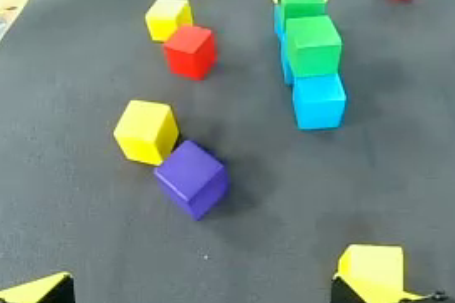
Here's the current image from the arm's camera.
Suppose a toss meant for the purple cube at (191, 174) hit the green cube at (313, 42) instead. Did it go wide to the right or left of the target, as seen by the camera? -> Right.
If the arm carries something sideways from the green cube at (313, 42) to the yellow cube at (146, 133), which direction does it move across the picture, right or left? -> Left.
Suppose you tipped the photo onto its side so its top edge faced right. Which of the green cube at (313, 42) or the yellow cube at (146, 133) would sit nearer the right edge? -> The green cube.
